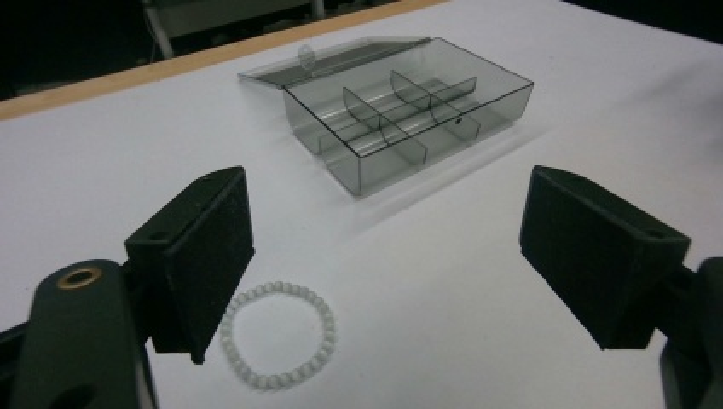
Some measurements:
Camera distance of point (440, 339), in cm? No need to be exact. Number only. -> 21
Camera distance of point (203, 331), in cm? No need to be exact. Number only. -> 8
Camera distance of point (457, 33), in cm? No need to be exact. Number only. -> 51
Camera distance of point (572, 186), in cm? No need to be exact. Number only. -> 9
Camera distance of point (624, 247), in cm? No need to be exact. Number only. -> 7
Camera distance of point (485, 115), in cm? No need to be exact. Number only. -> 31
